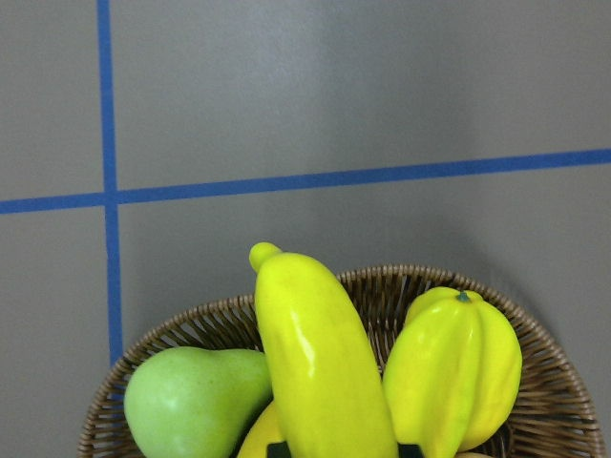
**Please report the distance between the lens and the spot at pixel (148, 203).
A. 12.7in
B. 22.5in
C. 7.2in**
A

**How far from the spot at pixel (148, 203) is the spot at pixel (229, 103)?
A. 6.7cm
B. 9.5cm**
B

